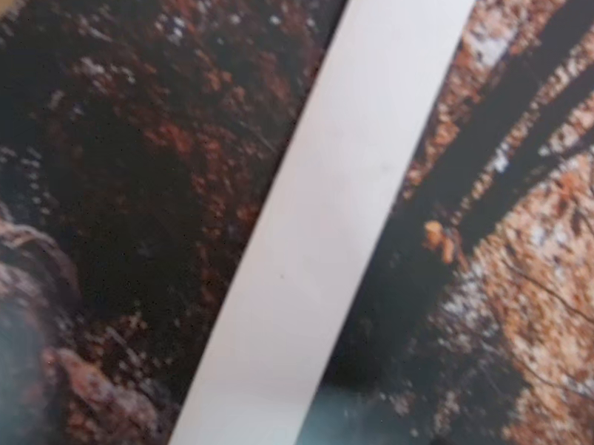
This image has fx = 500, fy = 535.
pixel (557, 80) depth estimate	4.4 in
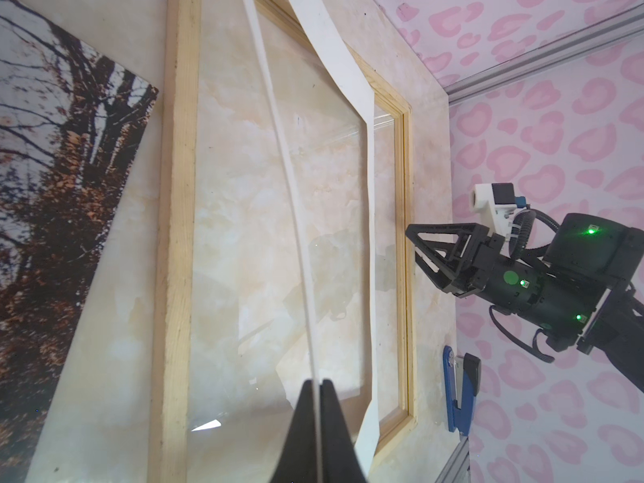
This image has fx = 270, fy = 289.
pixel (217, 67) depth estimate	7.9 in
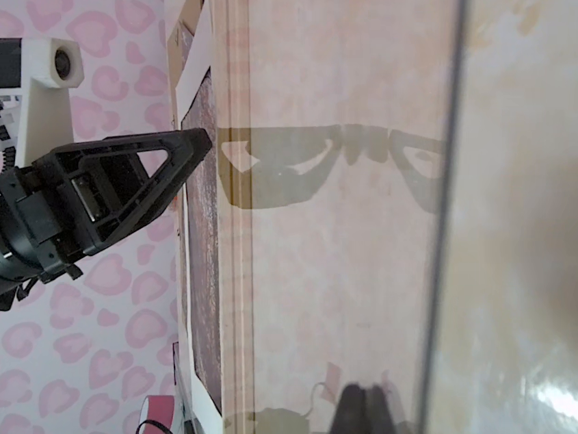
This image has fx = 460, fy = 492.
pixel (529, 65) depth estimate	3.6 in
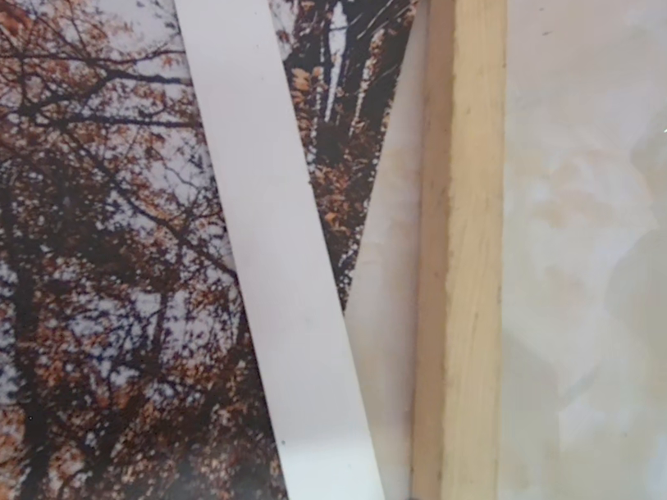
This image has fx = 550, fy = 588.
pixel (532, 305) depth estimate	6.5 in
